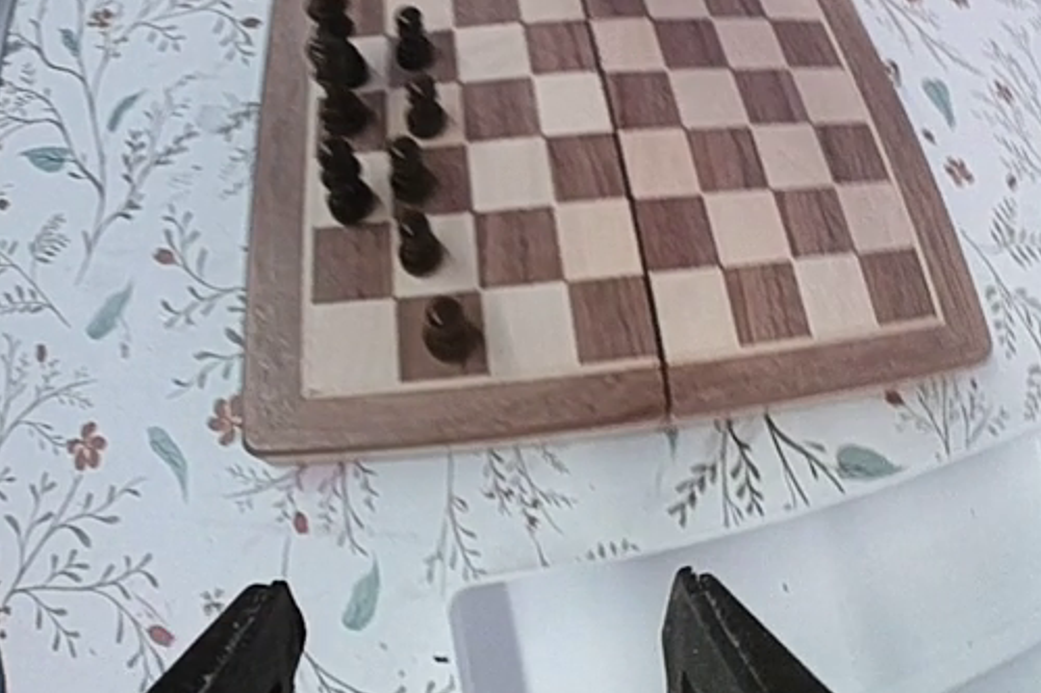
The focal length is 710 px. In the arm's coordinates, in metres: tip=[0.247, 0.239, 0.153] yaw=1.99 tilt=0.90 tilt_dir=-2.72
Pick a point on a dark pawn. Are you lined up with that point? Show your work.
Dark pawn: at (421, 252)
Going straight down, the gripper lands at: (482, 595)
Gap right in the image: about -0.018 m
Gap up in the image: about 0.113 m
Image right, in the arm's axes = (cos(yaw), sin(yaw)) = (cos(1.99), sin(1.99)) = (-0.407, 0.913)
Image up, in the arm's axes = (-sin(yaw), cos(yaw)) = (-0.913, -0.407)
Move = gap right * image right + gap up * image up = -0.018 * (-0.407, 0.913) + 0.113 * (-0.913, -0.407) = (-0.096, -0.062) m
Target = tip + move = (0.247, 0.239) + (-0.096, -0.062) = (0.151, 0.177) m
Distance to move = sqrt((-0.096)^2 + (-0.062)^2) = 0.114 m
Lined up (within 0.02 m)? 0.114 >= 0.02, so no
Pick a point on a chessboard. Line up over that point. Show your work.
Chessboard: at (686, 217)
Going straight down, the gripper lands at: (482, 595)
Gap right in the image: about 0.079 m
Gap up in the image: about 0.129 m
Image right, in the arm's axes = (cos(yaw), sin(yaw)) = (cos(1.99), sin(1.99)) = (-0.407, 0.913)
Image up, in the arm's axes = (-sin(yaw), cos(yaw)) = (-0.913, -0.407)
Move = gap right * image right + gap up * image up = 0.079 * (-0.407, 0.913) + 0.129 * (-0.913, -0.407) = (-0.150, 0.020) m
Target = tip + move = (0.247, 0.239) + (-0.150, 0.020) = (0.097, 0.259) m
Distance to move = sqrt((-0.150)^2 + 0.020^2) = 0.151 m
Lined up already (within 0.02 m)? 0.151 >= 0.02, so no
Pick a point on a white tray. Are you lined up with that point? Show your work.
White tray: at (954, 600)
Going straight down, the gripper lands at: (482, 595)
Gap right in the image: about 0.184 m
Gap up in the image: about -0.026 m
Image right, in the arm's axes = (cos(yaw), sin(yaw)) = (cos(1.99), sin(1.99)) = (-0.407, 0.913)
Image up, in the arm's axes = (-sin(yaw), cos(yaw)) = (-0.913, -0.407)
Move = gap right * image right + gap up * image up = 0.184 * (-0.407, 0.913) + (-0.026) * (-0.913, -0.407) = (-0.051, 0.179) m
Target = tip + move = (0.247, 0.239) + (-0.051, 0.179) = (0.196, 0.418) m
Distance to move = sqrt((-0.051)^2 + 0.179^2) = 0.186 m
Lined up (within 0.02 m)? 0.186 >= 0.02, so no
